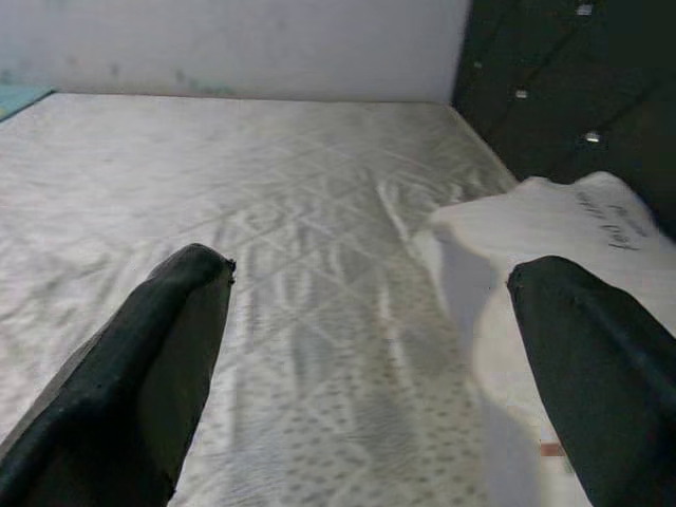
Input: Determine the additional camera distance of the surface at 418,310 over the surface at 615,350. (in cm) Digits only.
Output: 56.0
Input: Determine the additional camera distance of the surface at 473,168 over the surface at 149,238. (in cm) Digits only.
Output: 27.2
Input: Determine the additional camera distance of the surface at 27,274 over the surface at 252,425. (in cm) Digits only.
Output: 16.6
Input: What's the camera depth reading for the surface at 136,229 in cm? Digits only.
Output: 73.2
